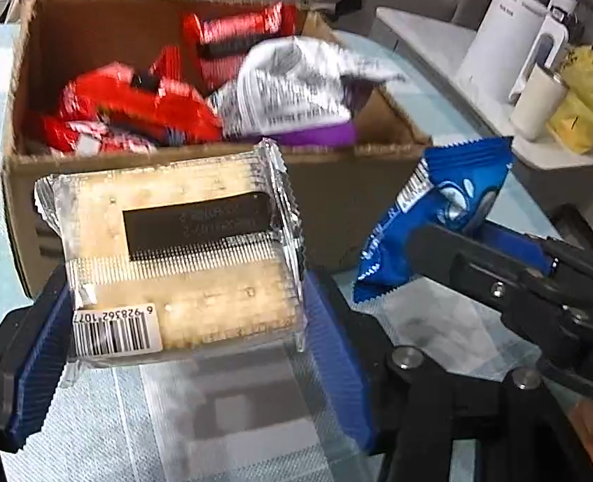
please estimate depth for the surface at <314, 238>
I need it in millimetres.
The depth is 278 millimetres.
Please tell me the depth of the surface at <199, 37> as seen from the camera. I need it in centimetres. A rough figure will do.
Roughly 32 centimetres from the viewpoint.
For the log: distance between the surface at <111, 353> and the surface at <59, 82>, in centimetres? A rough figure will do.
Somewhere around 28 centimetres.
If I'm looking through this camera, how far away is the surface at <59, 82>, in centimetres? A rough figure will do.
The surface at <59, 82> sits about 29 centimetres away.
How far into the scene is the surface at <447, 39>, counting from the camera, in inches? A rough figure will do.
Approximately 51 inches.
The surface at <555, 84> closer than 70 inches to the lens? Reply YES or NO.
YES
